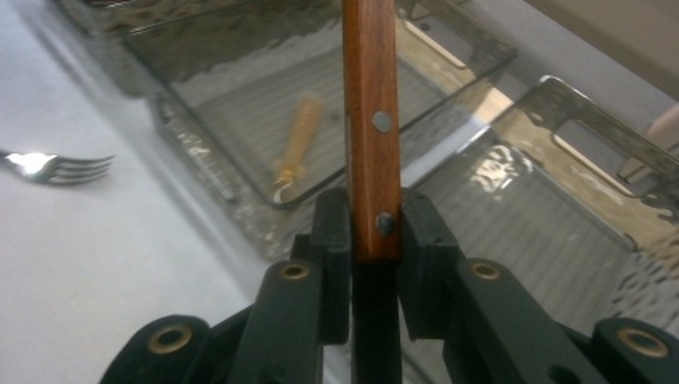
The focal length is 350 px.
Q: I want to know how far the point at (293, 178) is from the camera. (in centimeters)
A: about 26.5 centimeters
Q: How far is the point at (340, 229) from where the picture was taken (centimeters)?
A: about 7.9 centimeters
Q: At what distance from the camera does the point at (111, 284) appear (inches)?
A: about 8.0 inches
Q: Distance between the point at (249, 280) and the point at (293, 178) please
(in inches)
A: about 3.3 inches
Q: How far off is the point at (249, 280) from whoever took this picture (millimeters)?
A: about 222 millimeters
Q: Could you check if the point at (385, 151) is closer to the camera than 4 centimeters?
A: nope
